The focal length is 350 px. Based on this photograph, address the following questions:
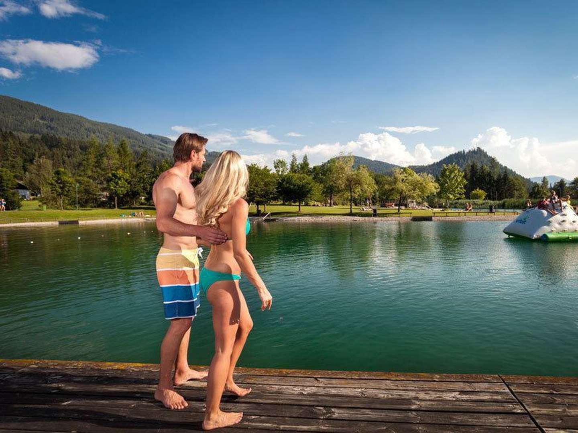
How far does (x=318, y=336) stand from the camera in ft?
32.0

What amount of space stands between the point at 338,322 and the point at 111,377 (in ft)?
24.5

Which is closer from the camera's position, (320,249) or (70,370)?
(70,370)

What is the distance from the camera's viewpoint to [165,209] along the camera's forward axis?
13.3 ft

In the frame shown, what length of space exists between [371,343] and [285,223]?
50.7m

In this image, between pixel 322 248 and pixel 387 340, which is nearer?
pixel 387 340

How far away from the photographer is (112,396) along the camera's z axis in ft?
13.6

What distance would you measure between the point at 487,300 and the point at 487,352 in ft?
17.2

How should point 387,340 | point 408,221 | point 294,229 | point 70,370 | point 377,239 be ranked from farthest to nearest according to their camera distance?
point 408,221 > point 294,229 > point 377,239 > point 387,340 > point 70,370

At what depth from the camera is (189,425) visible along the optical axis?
3.58 metres

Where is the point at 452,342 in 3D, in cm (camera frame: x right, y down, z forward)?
(428, 330, 916)

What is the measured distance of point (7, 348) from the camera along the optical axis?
30.0 feet

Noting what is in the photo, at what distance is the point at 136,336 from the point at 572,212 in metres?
37.0

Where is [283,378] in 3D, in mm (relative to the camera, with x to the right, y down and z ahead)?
(-76, 2127, 4594)

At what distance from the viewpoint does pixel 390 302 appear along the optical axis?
13.0 metres

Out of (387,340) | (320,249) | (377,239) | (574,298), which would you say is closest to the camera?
(387,340)

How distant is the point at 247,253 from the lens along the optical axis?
141 inches

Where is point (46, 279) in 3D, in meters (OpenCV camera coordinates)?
(-12.06, 3.13, 17.41)

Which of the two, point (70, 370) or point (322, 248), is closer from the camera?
point (70, 370)

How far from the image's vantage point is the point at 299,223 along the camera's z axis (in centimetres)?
5750

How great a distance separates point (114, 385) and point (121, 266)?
59.1 ft

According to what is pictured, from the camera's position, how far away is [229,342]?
12.0ft

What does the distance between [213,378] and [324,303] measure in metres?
9.75
